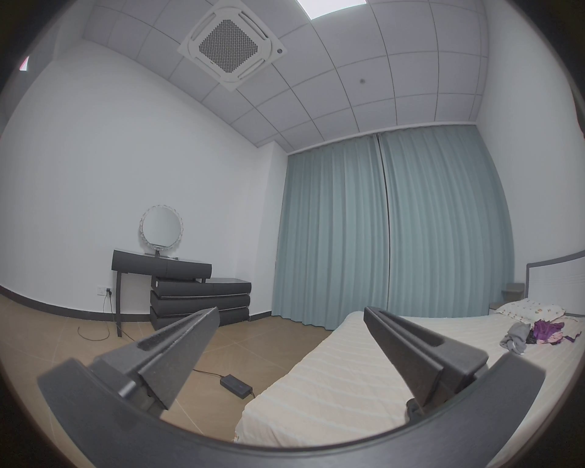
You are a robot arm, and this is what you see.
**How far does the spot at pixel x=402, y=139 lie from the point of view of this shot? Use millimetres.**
1791 mm from the camera.

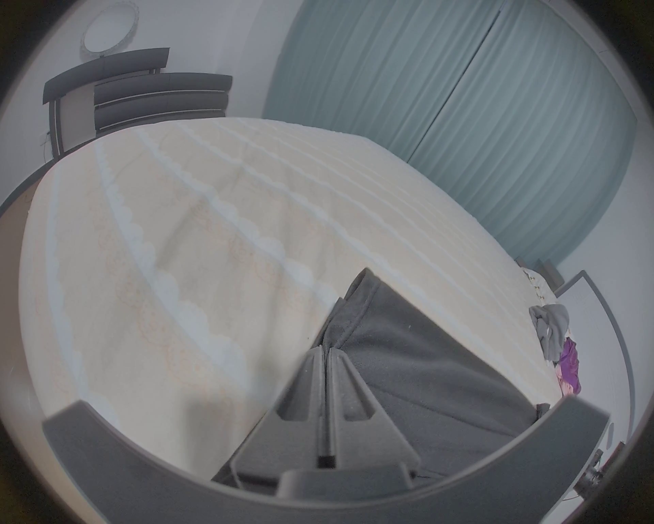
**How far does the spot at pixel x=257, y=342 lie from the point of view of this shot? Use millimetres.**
91 mm from the camera.

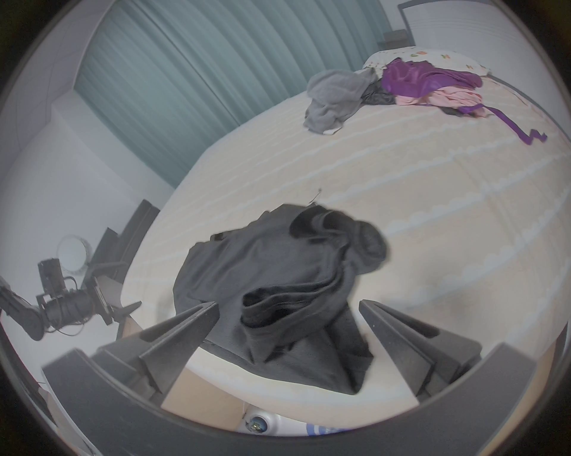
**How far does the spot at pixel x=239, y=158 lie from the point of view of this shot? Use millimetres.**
535 mm from the camera.

